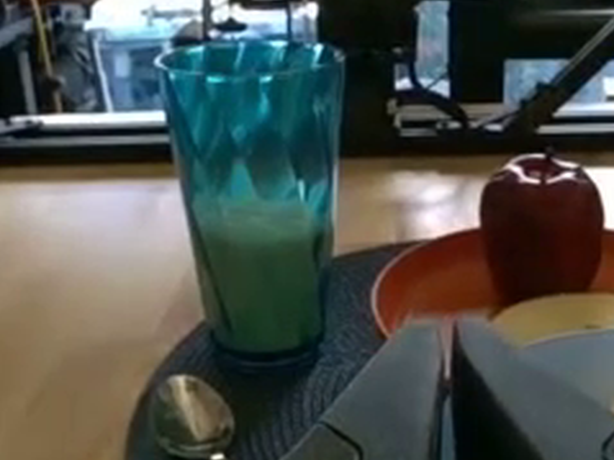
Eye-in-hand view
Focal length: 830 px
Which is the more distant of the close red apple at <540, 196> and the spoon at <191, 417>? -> The close red apple is farther.
